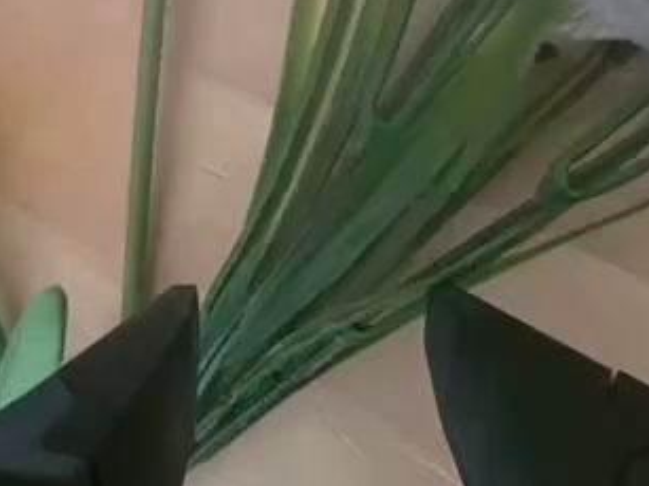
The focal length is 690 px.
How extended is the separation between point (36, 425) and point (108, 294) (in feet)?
0.302

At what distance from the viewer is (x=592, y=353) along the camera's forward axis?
12.3cm

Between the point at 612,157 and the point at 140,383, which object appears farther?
the point at 612,157

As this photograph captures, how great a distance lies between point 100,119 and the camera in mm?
142

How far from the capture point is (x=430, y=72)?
0.115 meters

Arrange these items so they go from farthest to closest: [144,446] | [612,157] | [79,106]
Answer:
[79,106]
[612,157]
[144,446]

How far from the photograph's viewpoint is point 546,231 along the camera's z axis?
12.1 centimetres

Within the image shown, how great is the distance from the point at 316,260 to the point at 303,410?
1.42 inches

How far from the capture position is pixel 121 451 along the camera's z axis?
60 millimetres

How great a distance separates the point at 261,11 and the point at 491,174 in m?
0.052

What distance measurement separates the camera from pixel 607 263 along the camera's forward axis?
0.393ft

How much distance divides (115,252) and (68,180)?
0.063 ft

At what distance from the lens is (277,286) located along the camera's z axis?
12.7 centimetres

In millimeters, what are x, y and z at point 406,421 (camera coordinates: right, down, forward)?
(15, 34, 136)

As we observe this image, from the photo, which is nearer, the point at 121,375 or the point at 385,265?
the point at 121,375

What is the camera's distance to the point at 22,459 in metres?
0.055

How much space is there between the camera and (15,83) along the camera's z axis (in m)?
0.146

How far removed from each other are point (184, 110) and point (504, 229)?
65 mm

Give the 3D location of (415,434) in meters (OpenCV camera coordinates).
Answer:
(0.017, 0.036, 0.136)

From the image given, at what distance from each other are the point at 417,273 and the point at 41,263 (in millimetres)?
86

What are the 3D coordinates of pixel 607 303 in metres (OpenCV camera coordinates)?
(0.047, 0.010, 0.121)

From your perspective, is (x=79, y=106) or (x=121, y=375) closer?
(x=121, y=375)

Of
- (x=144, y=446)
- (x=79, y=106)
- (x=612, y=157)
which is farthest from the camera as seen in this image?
(x=79, y=106)
